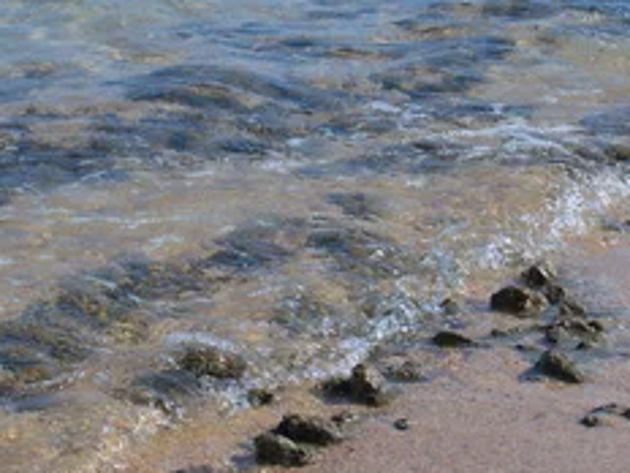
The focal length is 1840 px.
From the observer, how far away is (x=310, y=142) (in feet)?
26.3

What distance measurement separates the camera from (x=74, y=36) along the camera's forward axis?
9.80 m

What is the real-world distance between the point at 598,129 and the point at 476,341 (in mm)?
2476

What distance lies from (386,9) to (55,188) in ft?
11.6

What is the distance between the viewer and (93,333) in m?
6.09

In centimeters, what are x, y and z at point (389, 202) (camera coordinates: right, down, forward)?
(30, -13, 728)

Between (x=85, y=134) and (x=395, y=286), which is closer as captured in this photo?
(x=395, y=286)

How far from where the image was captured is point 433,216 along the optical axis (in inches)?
282

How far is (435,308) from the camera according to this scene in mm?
6351

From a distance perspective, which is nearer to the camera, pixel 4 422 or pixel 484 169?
pixel 4 422

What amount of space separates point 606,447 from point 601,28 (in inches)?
202

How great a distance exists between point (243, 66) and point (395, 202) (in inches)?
83.0

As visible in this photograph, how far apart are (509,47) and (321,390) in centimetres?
423

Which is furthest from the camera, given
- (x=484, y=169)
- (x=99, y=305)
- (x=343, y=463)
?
(x=484, y=169)

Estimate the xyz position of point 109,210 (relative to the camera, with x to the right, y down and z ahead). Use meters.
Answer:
(-0.80, -0.10, 7.16)

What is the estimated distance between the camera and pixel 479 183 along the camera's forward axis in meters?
7.51

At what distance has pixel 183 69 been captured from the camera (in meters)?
9.08

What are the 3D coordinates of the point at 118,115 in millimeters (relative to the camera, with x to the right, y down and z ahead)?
(-895, -550, 8348)

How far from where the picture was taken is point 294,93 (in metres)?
8.71

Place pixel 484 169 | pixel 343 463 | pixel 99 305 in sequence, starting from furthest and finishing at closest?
1. pixel 484 169
2. pixel 99 305
3. pixel 343 463

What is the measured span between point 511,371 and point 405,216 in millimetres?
1458

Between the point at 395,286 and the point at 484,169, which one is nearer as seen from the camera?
the point at 395,286

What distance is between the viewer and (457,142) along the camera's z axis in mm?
8044
